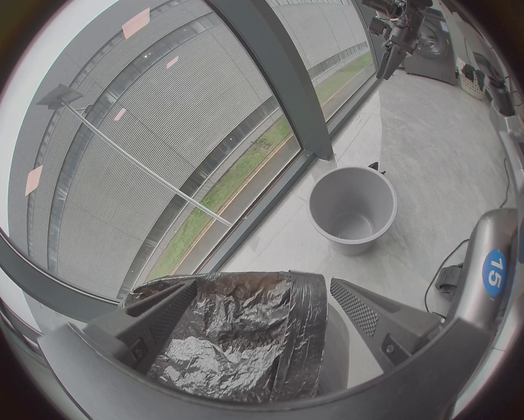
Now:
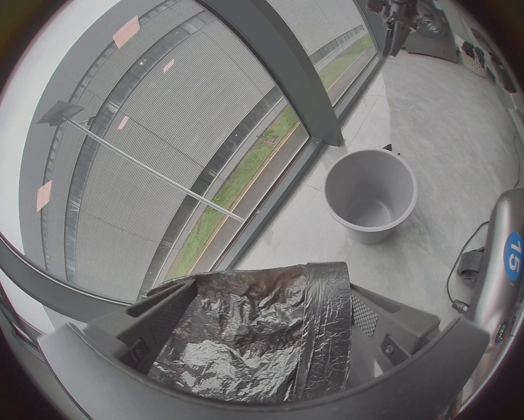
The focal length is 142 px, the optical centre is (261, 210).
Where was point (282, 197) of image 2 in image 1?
[269, 204]
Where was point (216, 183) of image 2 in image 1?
[206, 185]
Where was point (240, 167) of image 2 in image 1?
[231, 171]
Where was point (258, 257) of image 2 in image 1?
[242, 261]
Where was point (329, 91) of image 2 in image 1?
[325, 105]
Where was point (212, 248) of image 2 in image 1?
[196, 250]
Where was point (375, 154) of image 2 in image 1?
[360, 171]
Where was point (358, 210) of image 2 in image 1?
[341, 222]
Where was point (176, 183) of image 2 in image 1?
[166, 182]
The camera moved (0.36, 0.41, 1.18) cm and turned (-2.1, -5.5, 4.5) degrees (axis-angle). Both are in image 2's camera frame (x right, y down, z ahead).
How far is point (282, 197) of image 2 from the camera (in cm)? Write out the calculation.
Match in image 1: (269, 204)
Lens distortion: small
Corrected for the turn = (269, 204) rotated by (2.1, 5.5, -4.5) degrees = (282, 198)
Shift in y = 198 - 197 = 1 px, too small to triangulate
Depth: about 67.7 cm
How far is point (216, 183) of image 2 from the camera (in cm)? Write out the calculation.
Match in image 1: (206, 185)
Lens distortion: small
Corrected for the turn = (206, 185) rotated by (2.1, 5.5, -4.5) degrees = (219, 184)
Shift in x = 219 - 216 = 3 px, too small to triangulate
Depth: about 55.0 cm
